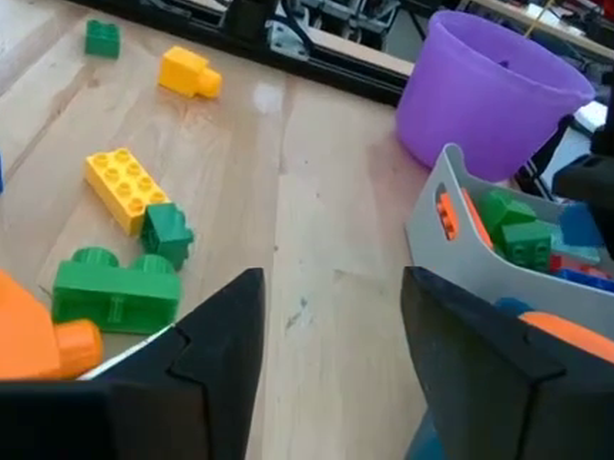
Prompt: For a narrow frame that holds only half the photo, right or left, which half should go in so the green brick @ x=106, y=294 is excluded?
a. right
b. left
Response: a

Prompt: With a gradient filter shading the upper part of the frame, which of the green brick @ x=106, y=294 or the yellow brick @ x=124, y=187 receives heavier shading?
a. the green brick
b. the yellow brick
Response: b

